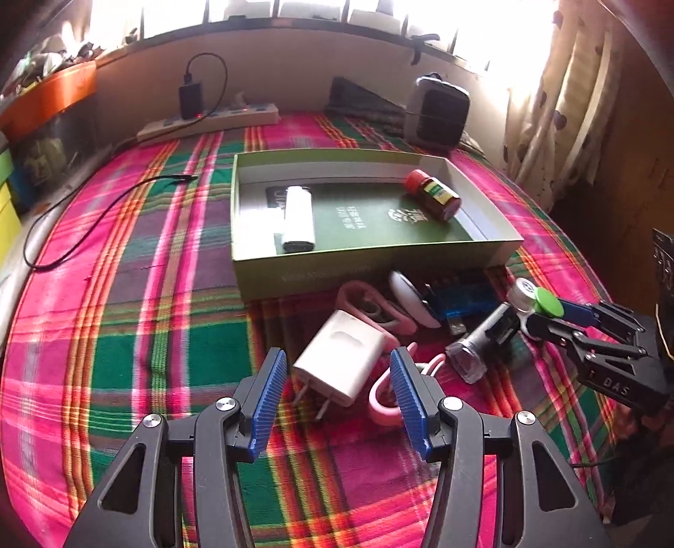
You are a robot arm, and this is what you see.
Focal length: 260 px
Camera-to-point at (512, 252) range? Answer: 8.1 in
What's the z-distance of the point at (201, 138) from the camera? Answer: 12.8 in
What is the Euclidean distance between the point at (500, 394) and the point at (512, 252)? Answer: 5.4 in
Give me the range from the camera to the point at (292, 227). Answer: 7.3 in
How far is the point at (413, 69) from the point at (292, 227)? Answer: 21.8 in
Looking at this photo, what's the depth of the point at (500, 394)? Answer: 5.4 in
